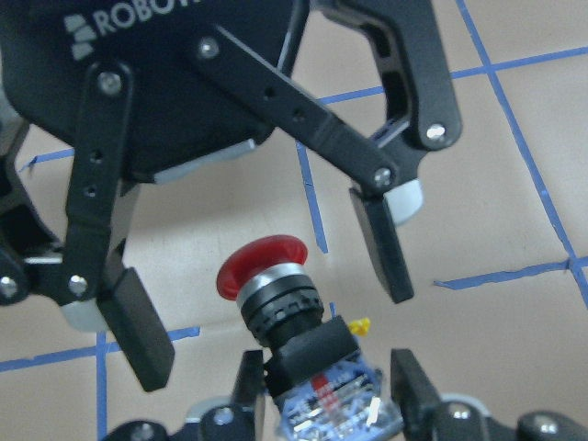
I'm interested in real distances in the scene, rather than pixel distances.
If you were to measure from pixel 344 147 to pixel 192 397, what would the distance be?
1.175 ft

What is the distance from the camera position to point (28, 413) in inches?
16.26

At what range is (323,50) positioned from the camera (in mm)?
540

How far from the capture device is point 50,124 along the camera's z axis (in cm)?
11.2

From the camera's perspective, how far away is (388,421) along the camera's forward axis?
0.111 metres

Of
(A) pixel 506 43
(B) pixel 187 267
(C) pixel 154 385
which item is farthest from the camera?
(A) pixel 506 43

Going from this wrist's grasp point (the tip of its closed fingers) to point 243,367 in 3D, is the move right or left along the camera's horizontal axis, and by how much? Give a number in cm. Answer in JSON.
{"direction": "left", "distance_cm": 2.9}

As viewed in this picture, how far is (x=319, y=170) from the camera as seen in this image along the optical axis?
47.9cm

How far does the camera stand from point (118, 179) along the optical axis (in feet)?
0.378

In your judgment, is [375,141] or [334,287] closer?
[375,141]

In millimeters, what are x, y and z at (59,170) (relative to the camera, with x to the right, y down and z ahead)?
(-284, -60, 511)

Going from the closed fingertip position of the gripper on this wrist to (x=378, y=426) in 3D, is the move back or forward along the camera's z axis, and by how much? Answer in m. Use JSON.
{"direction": "back", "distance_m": 0.050}

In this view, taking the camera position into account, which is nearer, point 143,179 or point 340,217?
point 143,179

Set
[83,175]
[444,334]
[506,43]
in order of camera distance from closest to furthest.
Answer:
[83,175] < [444,334] < [506,43]

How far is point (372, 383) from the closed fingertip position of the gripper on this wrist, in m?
0.031

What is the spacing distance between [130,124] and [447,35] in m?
0.521

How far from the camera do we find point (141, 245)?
1.528 ft

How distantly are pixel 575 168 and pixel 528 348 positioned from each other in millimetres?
201

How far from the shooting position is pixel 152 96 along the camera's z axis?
11.3 centimetres

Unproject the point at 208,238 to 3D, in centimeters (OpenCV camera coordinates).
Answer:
(-9.5, 1.9, 46.2)

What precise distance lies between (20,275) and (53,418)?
37.0cm

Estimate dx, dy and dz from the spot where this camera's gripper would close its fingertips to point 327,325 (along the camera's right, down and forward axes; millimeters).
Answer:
(-1, -22, -15)

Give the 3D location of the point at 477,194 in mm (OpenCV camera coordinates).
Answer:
(192, -28, 452)

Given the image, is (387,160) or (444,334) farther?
(444,334)

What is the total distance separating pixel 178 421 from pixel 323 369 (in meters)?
0.321

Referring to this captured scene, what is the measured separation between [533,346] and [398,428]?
1.145ft

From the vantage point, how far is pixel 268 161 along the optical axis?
0.489 m
